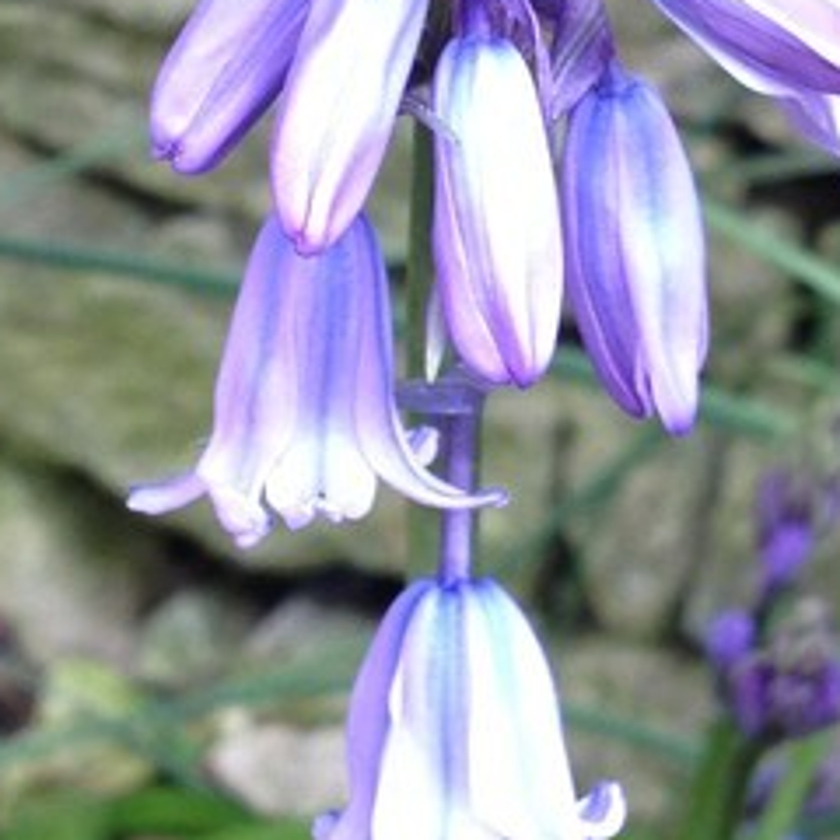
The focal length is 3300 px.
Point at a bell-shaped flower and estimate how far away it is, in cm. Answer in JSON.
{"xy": [306, 397], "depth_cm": 22.8}
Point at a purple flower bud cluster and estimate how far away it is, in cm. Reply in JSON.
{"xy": [502, 85], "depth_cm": 21.9}
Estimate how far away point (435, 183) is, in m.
0.22
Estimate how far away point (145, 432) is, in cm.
53.2
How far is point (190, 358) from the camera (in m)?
0.52
